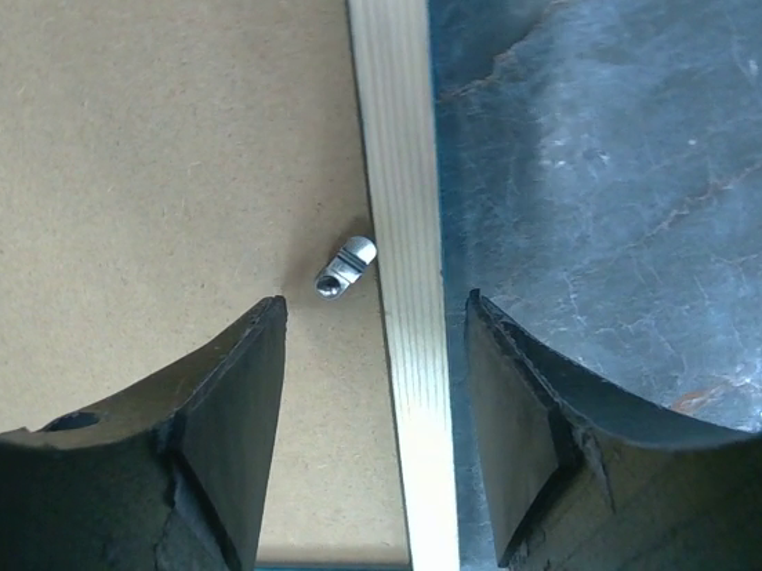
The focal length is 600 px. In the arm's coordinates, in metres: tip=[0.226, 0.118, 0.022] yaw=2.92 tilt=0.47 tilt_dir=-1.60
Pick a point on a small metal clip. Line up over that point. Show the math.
Small metal clip: pixel (352, 259)
Spot straight below the gripper: (377, 296)
Error right in the image ≈ -0.006 m
Error up in the image ≈ 0.010 m
Image right, in the arm's axes = (cos(yaw), sin(yaw)) = (cos(2.92), sin(2.92)) = (-0.976, 0.220)
Image up, in the arm's axes = (-sin(yaw), cos(yaw)) = (-0.220, -0.976)
Move = error right × image right + error up × image up = -0.006 × (-0.976, 0.220) + 0.010 × (-0.220, -0.976) = (0.004, -0.011) m
Goal = tip + move = (0.226, 0.118) + (0.004, -0.011) = (0.230, 0.107) m
Distance to move = √(0.004² + (-0.011)²) = 0.012 m
Lined up to begin with (within 0.02 m)? 0.012 < 0.02, so yes
